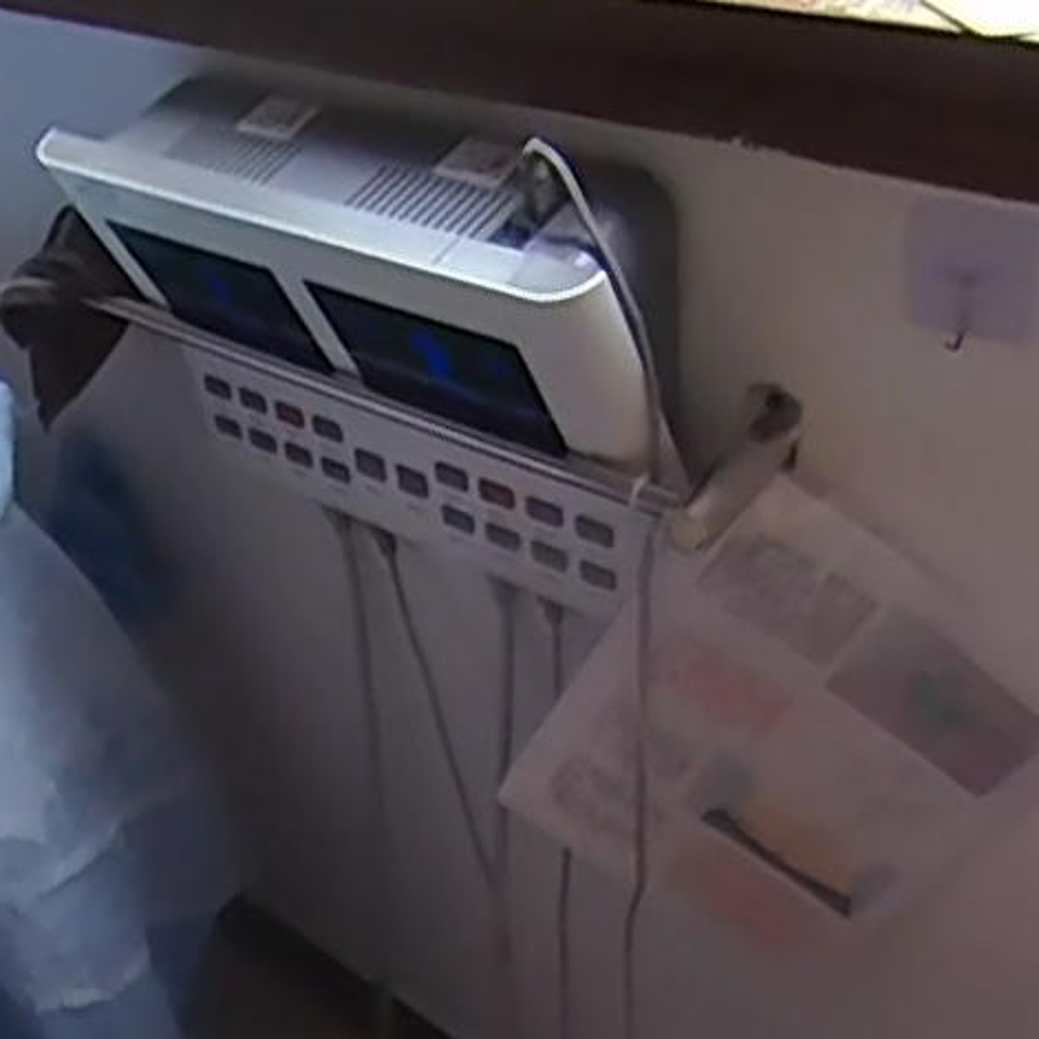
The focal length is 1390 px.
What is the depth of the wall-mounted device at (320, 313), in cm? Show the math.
Endpoints: (34, 149), (669, 422)
Physical span ≈ 35.3 cm
Apparent span = sqrt((669 - 34)^2 + (422 - 149)^2) = 691 px
Depth = focal length * physical span / apparent span = 1390 * 35.3 / 691 = 71.0 cm
